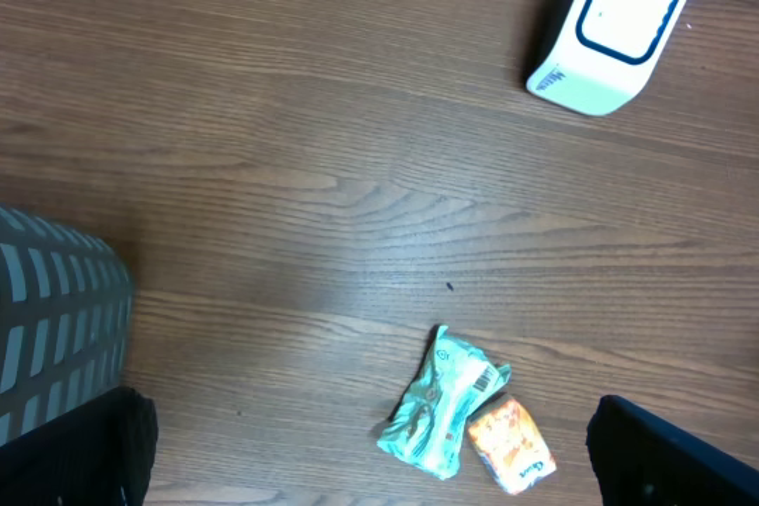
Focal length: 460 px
Quick one: in the hand's frame, is the small orange packet up or down from the tool line, and how far? Report lengths in cm. A rough figure will do.
Answer:
down 25
What's the straight-line gap from fingertip to the grey slotted basket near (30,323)? Report lengths in cm. A rough figure will do. Just the number.
Answer:
18
how far r the fingers from the teal wrapper
Report lengths in cm. A rough figure will do. Just the number.
Answer:
32
lateral delta fingertips to the small orange packet
Report lengths in cm. A rough figure will do.
Answer:
right 13
Report the depth value at the small orange packet. Report lengths in cm. A rough figure will do. Just the number.
Answer:
40
